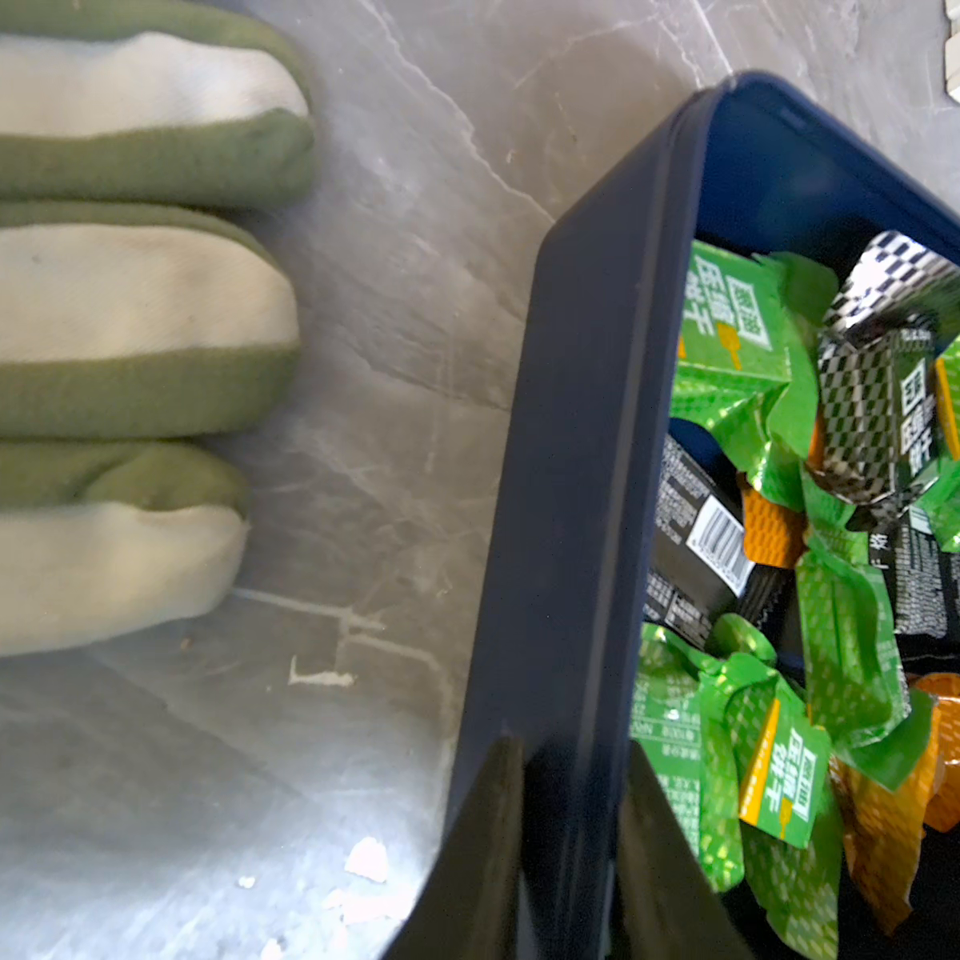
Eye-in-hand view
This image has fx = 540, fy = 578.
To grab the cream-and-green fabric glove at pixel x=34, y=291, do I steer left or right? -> left
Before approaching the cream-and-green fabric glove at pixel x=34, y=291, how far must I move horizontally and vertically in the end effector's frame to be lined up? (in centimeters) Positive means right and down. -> -8.5, -7.2
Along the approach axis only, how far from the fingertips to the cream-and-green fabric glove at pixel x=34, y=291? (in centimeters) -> 2.8
